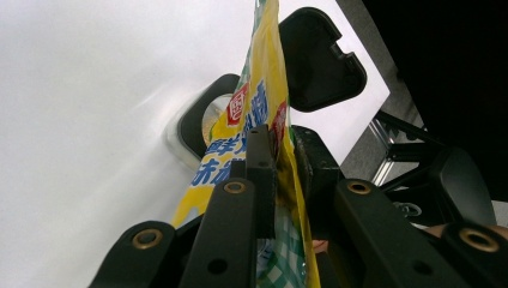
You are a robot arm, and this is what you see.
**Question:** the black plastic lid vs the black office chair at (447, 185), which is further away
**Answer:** the black office chair

